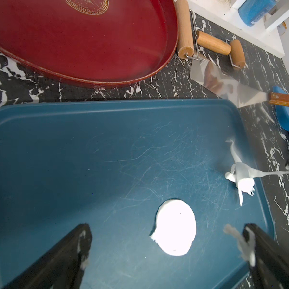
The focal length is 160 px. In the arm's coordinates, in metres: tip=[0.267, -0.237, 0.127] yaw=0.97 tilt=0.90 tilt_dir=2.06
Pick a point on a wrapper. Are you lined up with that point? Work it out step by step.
Wrapper: pixel (175, 228)
Spot straight below the gripper: (120, 214)
Error right in the image ≈ 0.071 m
Error up in the image ≈ -0.018 m
Image right, in the arm's axes = (cos(yaw), sin(yaw)) = (cos(0.97), sin(0.97)) = (0.565, 0.825)
Image up, in the arm's axes = (-sin(yaw), cos(yaw)) = (-0.825, 0.565)
Move = error right · image right + error up · image up = 0.071 · (0.565, 0.825) + (-0.018) · (-0.825, 0.565) = (0.055, 0.048) m
Goal = tip + move = (0.267, -0.237) + (0.055, 0.048) = (0.322, -0.189) m
Length of the move = √(0.055² + 0.048²) = 0.073 m
Lined up (within 0.02 m)? 0.073 ≥ 0.02, so no
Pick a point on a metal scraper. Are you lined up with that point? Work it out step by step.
Metal scraper: pixel (224, 83)
Spot straight below the gripper: (120, 214)
Error right in the image ≈ 0.204 m
Error up in the image ≈ 0.236 m
Image right, in the arm's axes = (cos(yaw), sin(yaw)) = (cos(0.97), sin(0.97)) = (0.565, 0.825)
Image up, in the arm's axes = (-sin(yaw), cos(yaw)) = (-0.825, 0.565)
Move = error right · image right + error up · image up = 0.204 · (0.565, 0.825) + 0.236 · (-0.825, 0.565) = (-0.079, 0.302) m
Goal = tip + move = (0.267, -0.237) + (-0.079, 0.302) = (0.188, 0.065) m
Length of the move = √((-0.079)² + 0.302²) = 0.312 m
Lined up (within 0.02 m)? 0.312 ≥ 0.02, so no
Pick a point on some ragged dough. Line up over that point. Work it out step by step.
Ragged dough: pixel (243, 177)
Spot straight below the gripper: (120, 214)
Error right in the image ≈ 0.198 m
Error up in the image ≈ 0.045 m
Image right, in the arm's axes = (cos(yaw), sin(yaw)) = (cos(0.97), sin(0.97)) = (0.565, 0.825)
Image up, in the arm's axes = (-sin(yaw), cos(yaw)) = (-0.825, 0.565)
Move = error right · image right + error up · image up = 0.198 · (0.565, 0.825) + 0.045 · (-0.825, 0.565) = (0.075, 0.189) m
Goal = tip + move = (0.267, -0.237) + (0.075, 0.189) = (0.342, -0.048) m
Length of the move = √(0.075² + 0.189²) = 0.203 m
Lined up to begin with (within 0.02 m)? 0.203 ≥ 0.02, so no
